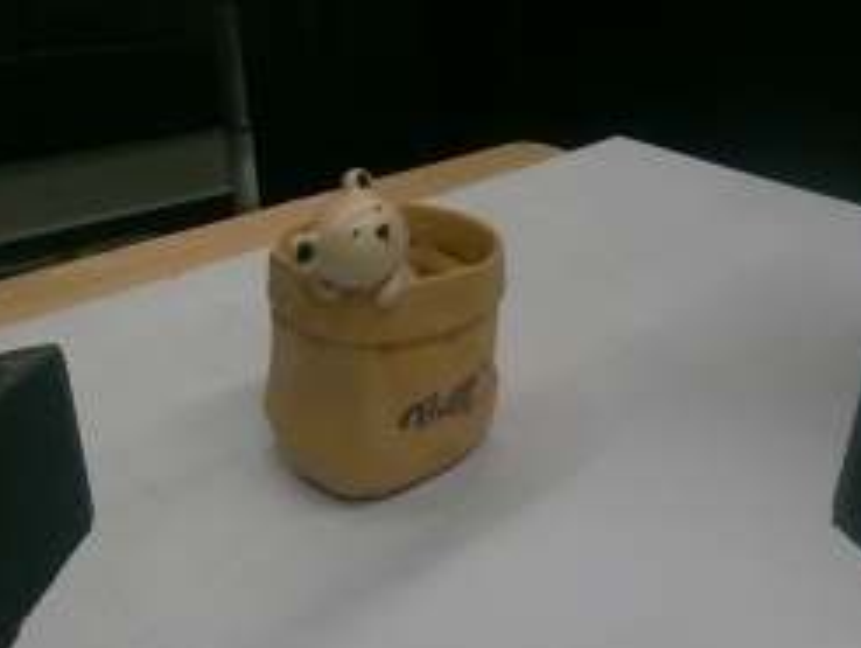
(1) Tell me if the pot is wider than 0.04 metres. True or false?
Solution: True
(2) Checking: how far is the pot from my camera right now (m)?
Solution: 0.23
